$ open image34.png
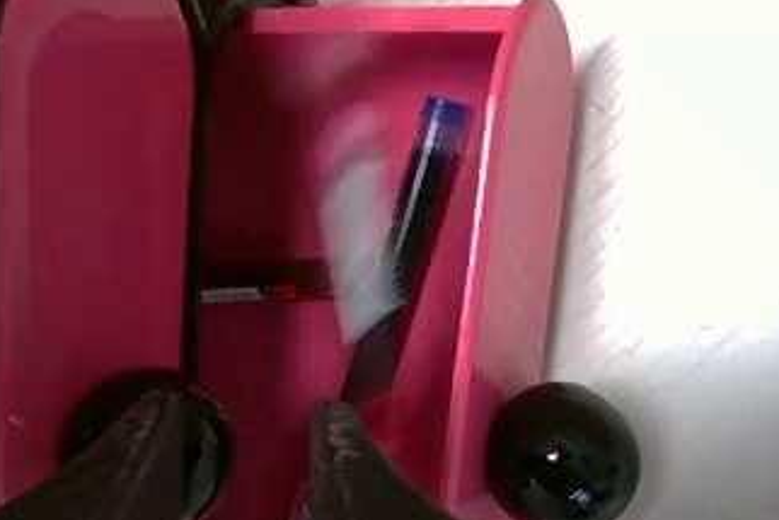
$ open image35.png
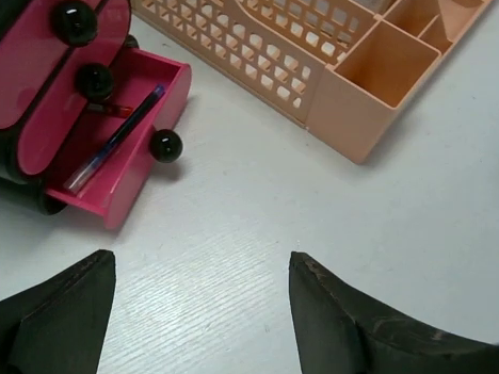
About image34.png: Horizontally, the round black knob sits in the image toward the right.
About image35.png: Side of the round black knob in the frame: left.
